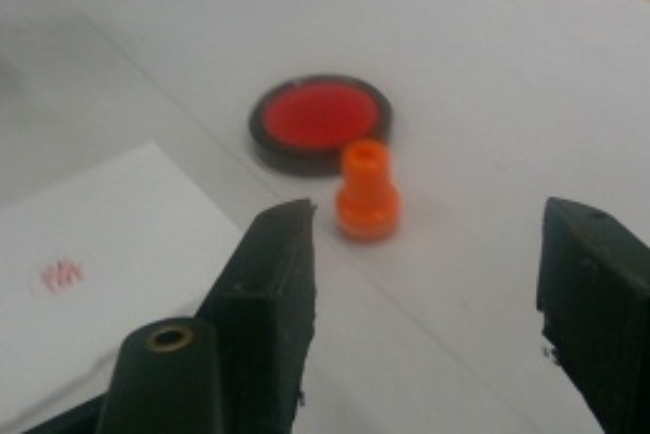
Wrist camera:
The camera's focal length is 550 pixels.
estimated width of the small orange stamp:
23mm
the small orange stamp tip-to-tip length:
40mm
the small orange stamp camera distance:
209mm
